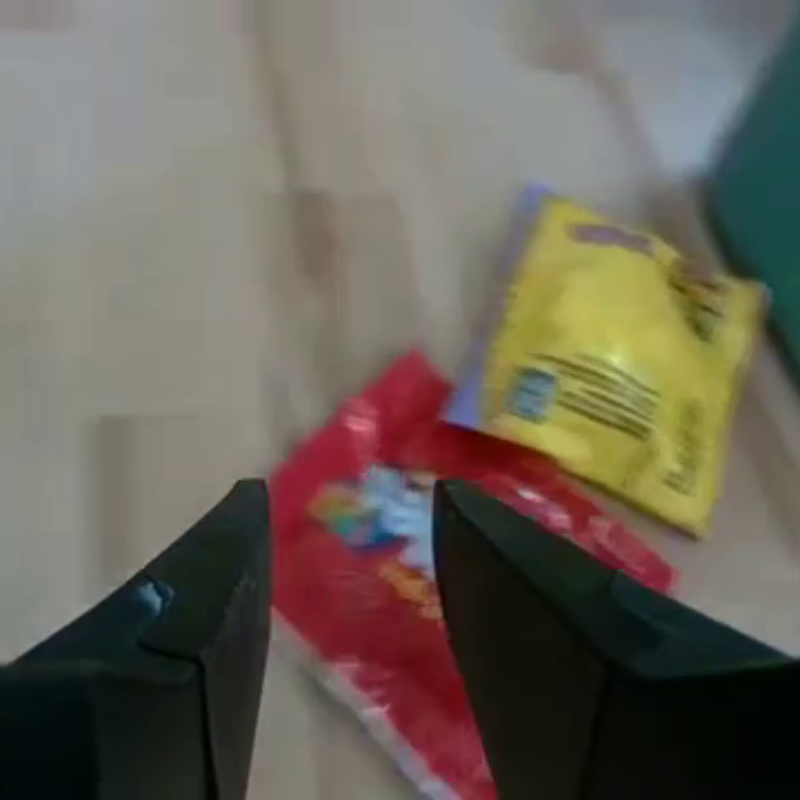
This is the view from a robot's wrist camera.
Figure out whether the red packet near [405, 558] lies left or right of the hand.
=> right
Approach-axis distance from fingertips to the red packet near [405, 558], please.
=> ~3.9 cm
